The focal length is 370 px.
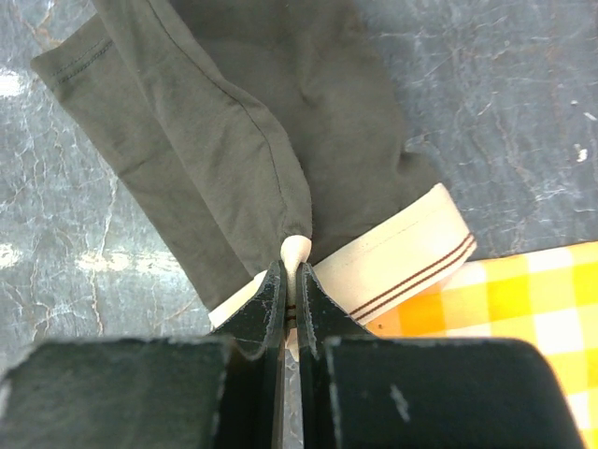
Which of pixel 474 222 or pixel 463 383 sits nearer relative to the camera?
pixel 463 383

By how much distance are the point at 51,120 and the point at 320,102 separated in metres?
0.157

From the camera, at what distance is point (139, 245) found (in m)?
0.214

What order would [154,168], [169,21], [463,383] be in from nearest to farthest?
[463,383] → [169,21] → [154,168]

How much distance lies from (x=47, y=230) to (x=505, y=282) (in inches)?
10.67

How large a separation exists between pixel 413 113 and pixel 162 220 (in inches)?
6.23

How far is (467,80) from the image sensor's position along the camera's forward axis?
0.215m

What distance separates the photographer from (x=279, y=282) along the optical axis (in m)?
0.125

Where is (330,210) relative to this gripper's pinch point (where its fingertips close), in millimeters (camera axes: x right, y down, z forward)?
(19, -28, 46)

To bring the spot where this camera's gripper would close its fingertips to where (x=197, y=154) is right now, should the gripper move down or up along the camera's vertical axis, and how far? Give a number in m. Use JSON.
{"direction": "up", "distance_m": 0.056}

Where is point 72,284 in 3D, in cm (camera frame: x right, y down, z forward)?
(-13.3, 3.5, 21.4)

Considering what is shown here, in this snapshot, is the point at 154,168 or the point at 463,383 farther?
the point at 154,168

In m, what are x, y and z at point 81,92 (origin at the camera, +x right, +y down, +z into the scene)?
(-0.123, -0.076, 0.207)

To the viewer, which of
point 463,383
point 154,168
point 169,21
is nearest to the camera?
point 463,383

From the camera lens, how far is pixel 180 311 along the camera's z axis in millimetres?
216

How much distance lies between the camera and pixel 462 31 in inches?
8.41

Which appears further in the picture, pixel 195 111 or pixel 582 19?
pixel 582 19

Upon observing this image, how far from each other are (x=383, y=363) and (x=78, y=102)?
0.770 ft

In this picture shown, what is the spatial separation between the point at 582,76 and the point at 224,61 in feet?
0.691

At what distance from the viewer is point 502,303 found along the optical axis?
21.3cm

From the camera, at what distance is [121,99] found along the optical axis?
20.3cm

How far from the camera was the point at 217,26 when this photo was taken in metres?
0.201

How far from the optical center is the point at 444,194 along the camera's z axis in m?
0.190

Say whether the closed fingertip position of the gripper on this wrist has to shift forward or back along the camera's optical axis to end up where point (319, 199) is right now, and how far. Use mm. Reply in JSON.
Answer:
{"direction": "forward", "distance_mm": 48}

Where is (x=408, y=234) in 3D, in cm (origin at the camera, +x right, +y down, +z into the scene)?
(5.7, 0.5, 18.6)

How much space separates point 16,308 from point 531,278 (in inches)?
11.99

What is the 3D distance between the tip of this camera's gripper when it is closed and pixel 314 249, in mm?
44
